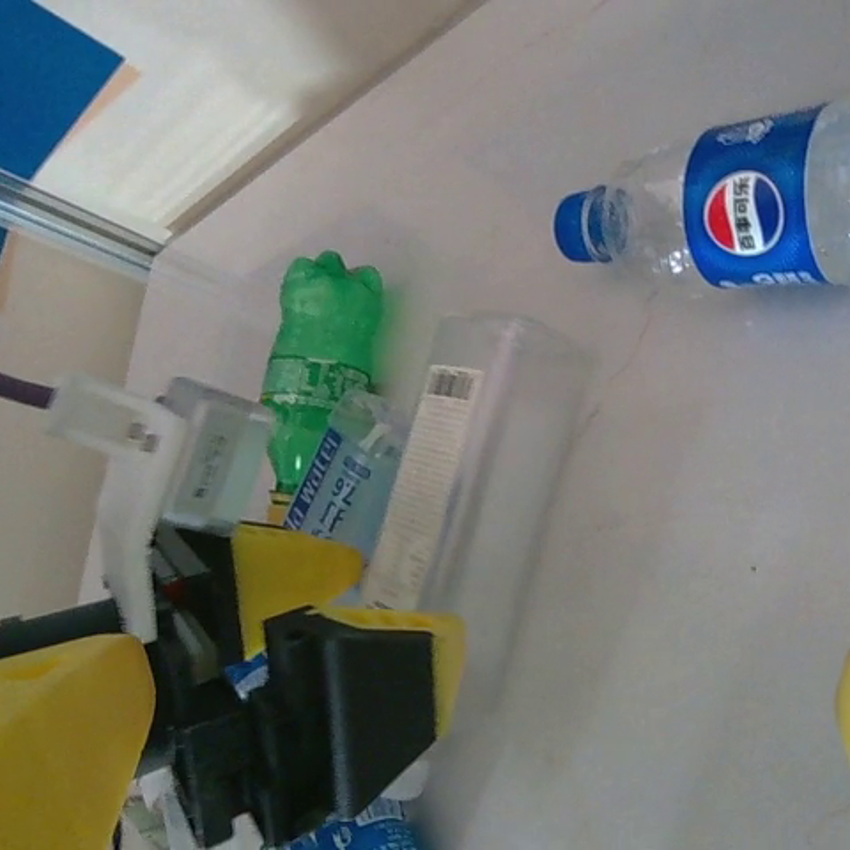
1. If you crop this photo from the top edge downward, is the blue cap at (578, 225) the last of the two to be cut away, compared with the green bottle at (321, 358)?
No
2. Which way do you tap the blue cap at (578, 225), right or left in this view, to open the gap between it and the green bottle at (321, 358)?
Right
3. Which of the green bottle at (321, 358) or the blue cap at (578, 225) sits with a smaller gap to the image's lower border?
The green bottle
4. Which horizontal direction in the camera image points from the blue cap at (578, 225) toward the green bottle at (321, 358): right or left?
Left
